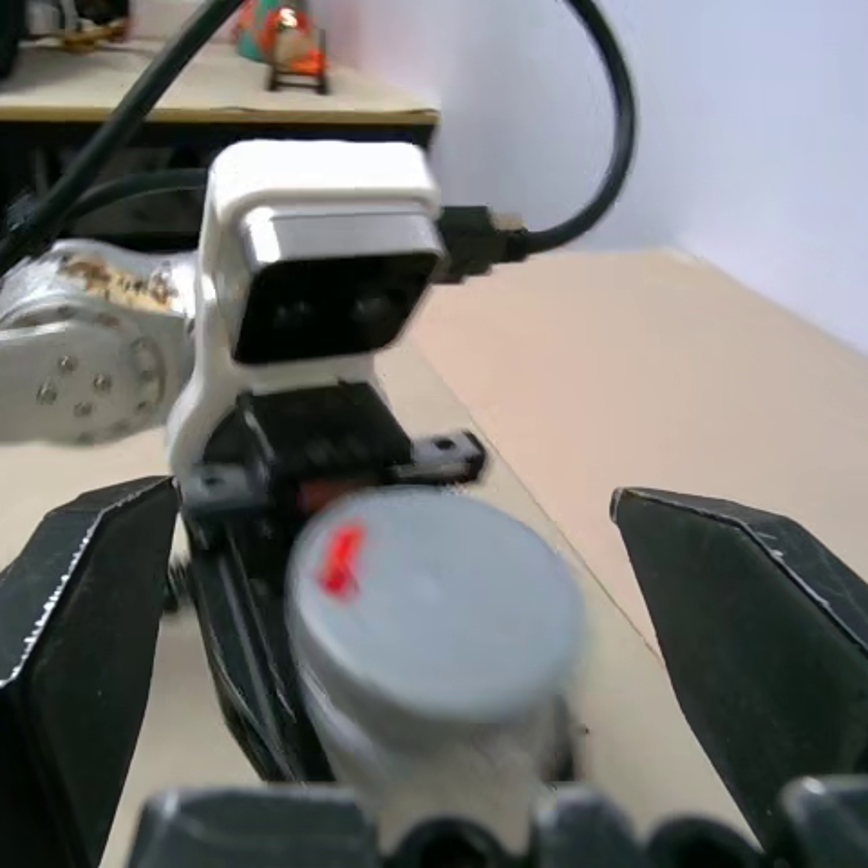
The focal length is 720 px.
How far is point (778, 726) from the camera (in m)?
0.069
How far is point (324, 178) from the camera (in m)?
0.135
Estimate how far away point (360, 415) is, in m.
0.169
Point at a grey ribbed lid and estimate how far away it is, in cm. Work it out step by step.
Pixel: (456, 622)
Endpoints: (290, 598), (582, 612)
Apparent size = sqrt((582 - 290)^2 + (612 - 598)^2) = 292 px
Real size ≈ 4.3 cm
Distance from the camera = focal length * real size / apparent size = 720 * 4.3 / 292 = 10.6 cm
